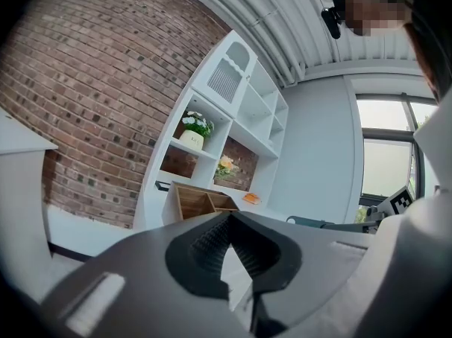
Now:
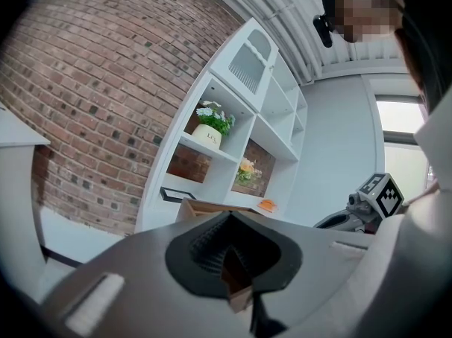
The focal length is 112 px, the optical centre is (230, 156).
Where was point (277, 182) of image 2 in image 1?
[259, 177]
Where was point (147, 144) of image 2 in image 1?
[143, 146]
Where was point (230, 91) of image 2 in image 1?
[208, 103]
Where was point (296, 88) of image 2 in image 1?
[276, 91]
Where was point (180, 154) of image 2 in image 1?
[171, 154]
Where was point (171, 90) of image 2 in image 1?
[162, 100]
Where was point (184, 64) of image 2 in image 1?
[173, 75]
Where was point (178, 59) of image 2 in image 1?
[167, 71]
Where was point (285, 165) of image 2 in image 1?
[266, 162]
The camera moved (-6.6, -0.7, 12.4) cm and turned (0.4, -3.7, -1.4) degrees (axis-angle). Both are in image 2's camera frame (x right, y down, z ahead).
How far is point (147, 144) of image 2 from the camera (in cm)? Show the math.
In image 1: (143, 146)
Lens distortion: too large to triangulate
Depth ~ 50.6 cm
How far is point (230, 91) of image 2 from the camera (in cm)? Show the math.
In image 1: (208, 103)
Lens distortion: too large to triangulate
Depth ~ 41.8 cm
